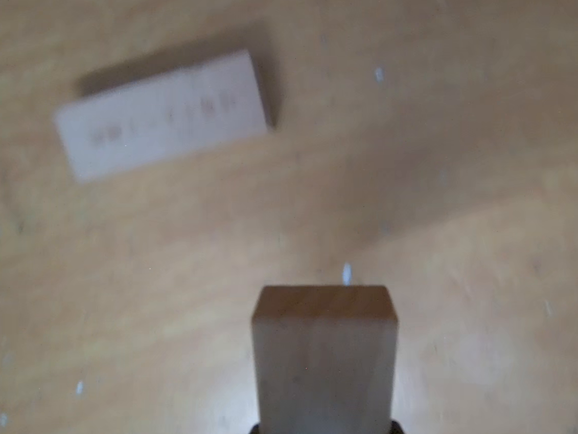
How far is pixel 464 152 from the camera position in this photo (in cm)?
12.5

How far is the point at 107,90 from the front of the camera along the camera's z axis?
141mm

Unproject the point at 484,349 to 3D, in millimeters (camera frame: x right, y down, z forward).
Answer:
(82, 52, 135)

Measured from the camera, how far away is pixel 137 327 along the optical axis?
15.5cm

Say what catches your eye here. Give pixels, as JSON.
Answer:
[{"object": "pale wooden block", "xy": [324, 367]}]

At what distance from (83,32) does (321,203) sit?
0.347 feet

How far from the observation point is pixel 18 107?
0.147m

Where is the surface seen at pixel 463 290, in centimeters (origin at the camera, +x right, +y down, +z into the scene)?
(7.1, 2.8, 13.2)

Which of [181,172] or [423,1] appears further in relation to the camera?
[181,172]

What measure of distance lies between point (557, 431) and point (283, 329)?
15.3cm

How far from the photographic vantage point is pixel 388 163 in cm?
12.8

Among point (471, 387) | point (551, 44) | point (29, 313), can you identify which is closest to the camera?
point (551, 44)

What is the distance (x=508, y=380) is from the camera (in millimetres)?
135

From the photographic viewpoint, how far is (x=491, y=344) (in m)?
0.134

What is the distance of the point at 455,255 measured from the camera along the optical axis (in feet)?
0.428

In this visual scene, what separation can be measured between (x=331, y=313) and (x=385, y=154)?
0.257ft

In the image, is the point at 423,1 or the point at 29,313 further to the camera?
the point at 29,313

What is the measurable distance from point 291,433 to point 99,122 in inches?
4.55
